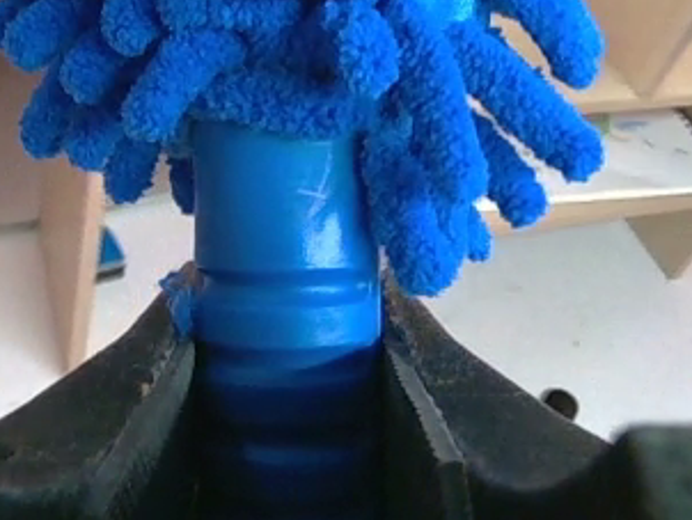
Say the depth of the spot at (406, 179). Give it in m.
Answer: It's roughly 0.108 m from the lens.
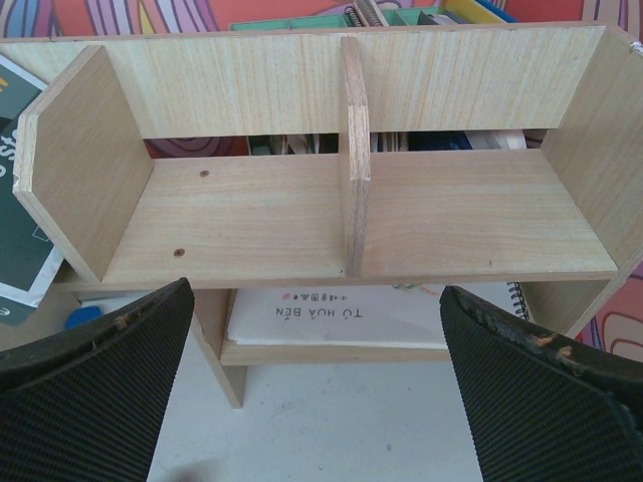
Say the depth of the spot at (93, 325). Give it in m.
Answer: It's roughly 0.097 m from the lens.
